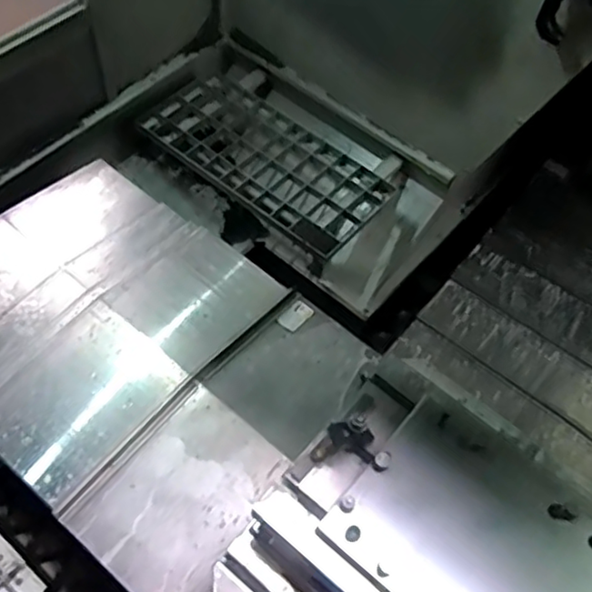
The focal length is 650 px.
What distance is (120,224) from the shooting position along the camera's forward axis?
1607mm

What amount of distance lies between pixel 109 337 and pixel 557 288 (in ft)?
4.062

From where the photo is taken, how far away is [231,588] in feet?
3.359

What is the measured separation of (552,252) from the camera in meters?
1.924

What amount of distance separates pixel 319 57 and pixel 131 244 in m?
0.864

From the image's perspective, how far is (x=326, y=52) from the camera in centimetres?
198.7

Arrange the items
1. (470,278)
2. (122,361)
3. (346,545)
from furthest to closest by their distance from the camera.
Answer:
1. (470,278)
2. (122,361)
3. (346,545)

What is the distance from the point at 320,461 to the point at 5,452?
0.691 meters

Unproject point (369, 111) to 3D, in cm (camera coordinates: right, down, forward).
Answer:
(21.7, -54.4, 195.7)

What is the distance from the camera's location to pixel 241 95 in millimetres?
2004

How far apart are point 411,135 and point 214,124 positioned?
576 mm

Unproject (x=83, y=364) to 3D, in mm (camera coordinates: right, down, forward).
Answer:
(-462, 148, 1393)

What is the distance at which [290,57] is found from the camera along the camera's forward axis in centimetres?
203.0

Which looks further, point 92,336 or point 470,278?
point 470,278

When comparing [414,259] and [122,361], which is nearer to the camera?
[122,361]

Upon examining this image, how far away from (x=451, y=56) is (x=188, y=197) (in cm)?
85.9

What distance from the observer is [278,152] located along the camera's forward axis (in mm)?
1898

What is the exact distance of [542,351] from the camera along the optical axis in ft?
5.721

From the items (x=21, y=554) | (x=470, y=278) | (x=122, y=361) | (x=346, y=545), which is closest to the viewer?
(x=346, y=545)

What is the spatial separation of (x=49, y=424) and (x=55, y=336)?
0.651 ft

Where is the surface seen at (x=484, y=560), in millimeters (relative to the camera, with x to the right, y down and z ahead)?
(277, 390, 939)

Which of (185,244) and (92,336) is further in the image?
(185,244)

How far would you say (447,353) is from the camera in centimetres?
175.1
